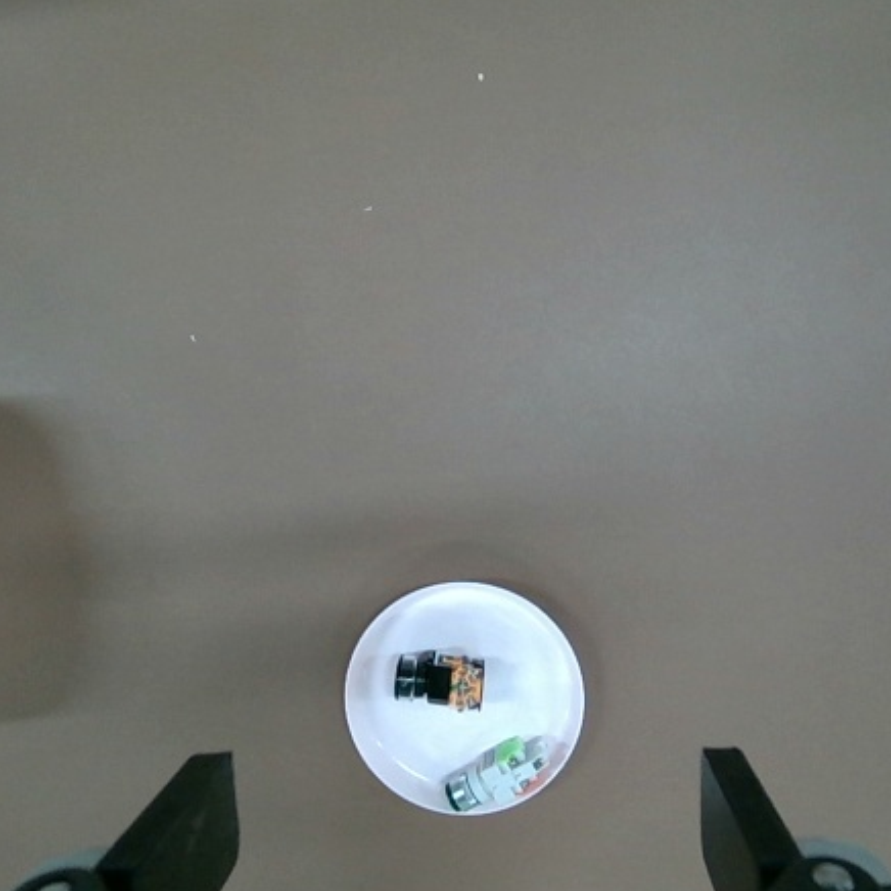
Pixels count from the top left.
Relative to the hand, does the switch seen at 440,681 fall on the left or right?
Left.
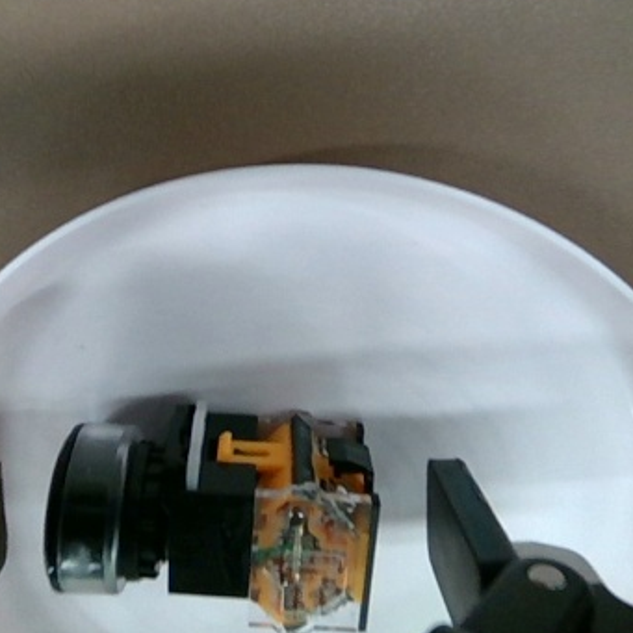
Relative to the hand, does the pale pink plate seen at 314,229 fall on the left or right?
Right.
